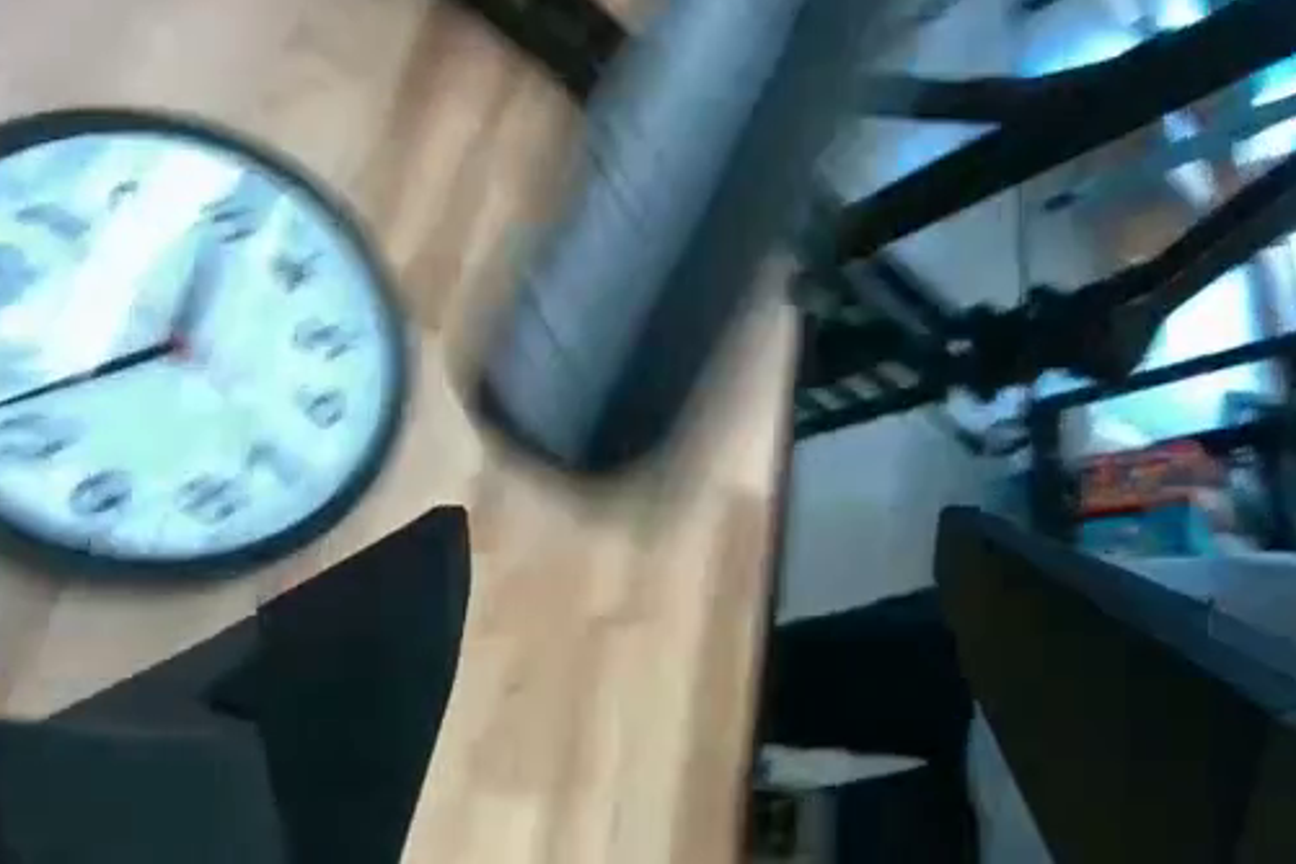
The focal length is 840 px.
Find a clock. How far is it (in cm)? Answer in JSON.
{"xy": [143, 337], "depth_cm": 34.6}
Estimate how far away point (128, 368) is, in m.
0.340
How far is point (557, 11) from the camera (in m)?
0.556
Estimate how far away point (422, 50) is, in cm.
53.5
